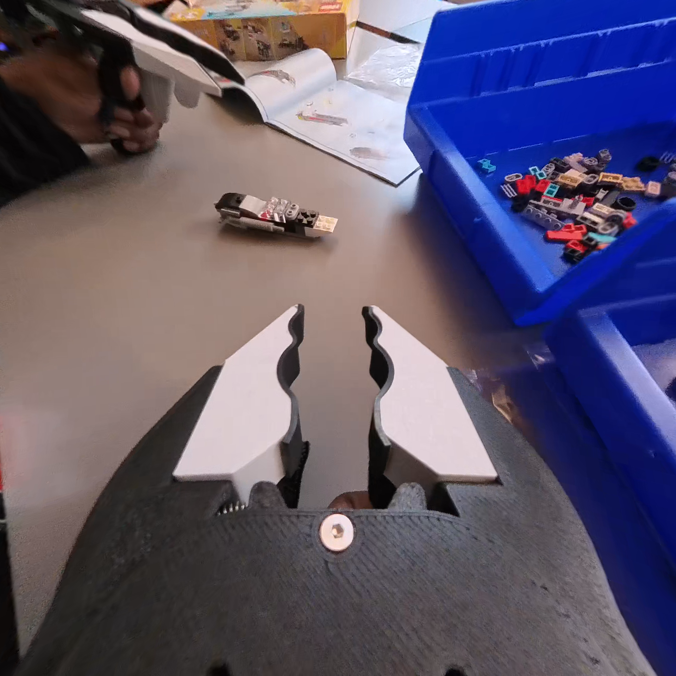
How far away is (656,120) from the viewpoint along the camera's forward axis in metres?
0.283

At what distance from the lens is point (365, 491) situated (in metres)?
0.149

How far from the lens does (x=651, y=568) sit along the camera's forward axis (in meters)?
0.127

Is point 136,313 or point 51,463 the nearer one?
point 51,463

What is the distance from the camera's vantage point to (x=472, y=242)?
0.186 metres

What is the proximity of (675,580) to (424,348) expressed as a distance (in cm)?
15.6

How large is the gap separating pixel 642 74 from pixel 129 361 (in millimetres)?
476

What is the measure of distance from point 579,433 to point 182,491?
19.2 cm

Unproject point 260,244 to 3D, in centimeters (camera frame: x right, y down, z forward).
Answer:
(-6.6, -8.0, 24.2)

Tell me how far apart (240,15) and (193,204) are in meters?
0.339

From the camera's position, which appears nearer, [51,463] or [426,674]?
[426,674]

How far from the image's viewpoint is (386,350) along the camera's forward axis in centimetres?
10.4

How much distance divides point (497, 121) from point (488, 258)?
0.567 ft

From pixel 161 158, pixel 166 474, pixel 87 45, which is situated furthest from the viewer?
pixel 161 158

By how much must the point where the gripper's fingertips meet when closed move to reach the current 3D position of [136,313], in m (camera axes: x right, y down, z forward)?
(-0.151, -0.004, 0.062)

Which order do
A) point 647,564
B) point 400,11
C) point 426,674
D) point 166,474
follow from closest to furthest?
point 426,674
point 166,474
point 647,564
point 400,11

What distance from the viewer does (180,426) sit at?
0.240ft

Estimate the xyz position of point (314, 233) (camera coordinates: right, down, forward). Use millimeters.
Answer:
(-19, -86, 233)

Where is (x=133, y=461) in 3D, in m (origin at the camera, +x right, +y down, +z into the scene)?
(-0.047, 0.028, 0.065)

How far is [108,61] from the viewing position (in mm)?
233

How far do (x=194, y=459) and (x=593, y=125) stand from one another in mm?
418

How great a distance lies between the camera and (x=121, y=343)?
202mm

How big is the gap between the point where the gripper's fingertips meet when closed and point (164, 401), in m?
0.124

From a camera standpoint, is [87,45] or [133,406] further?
[87,45]

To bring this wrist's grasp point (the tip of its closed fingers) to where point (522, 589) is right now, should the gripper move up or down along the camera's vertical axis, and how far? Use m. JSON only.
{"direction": "down", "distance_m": 0.054}

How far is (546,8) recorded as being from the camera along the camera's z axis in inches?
7.87

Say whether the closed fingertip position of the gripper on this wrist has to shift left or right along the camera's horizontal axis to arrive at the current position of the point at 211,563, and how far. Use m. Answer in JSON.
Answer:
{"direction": "left", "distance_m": 0.019}
